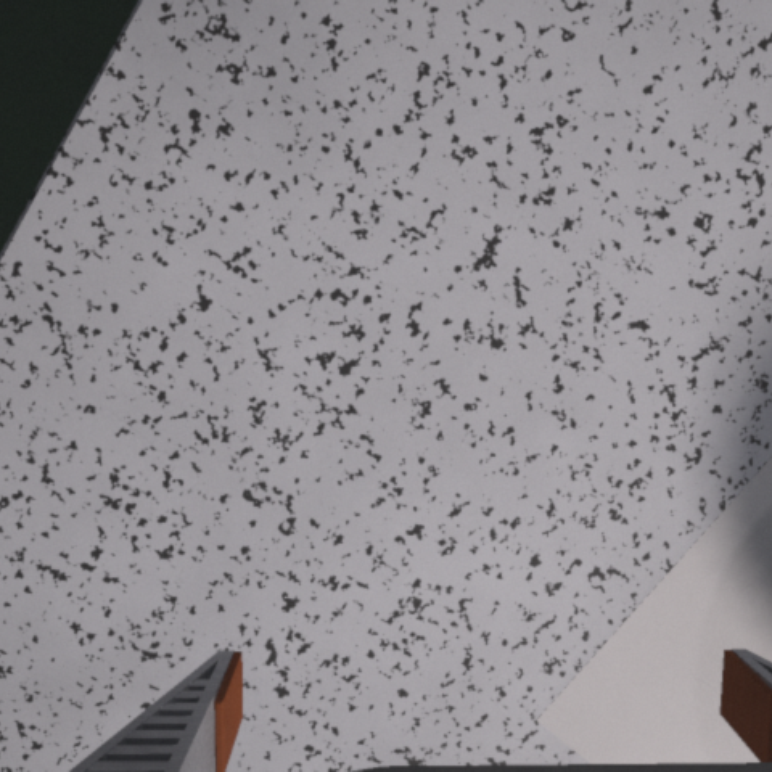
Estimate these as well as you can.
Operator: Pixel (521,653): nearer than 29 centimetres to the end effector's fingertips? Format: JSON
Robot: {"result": true}
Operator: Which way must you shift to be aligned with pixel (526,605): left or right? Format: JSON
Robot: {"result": "right"}
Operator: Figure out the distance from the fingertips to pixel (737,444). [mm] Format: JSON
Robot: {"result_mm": 150}
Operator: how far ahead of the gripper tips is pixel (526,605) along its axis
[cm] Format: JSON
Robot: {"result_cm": 10.8}
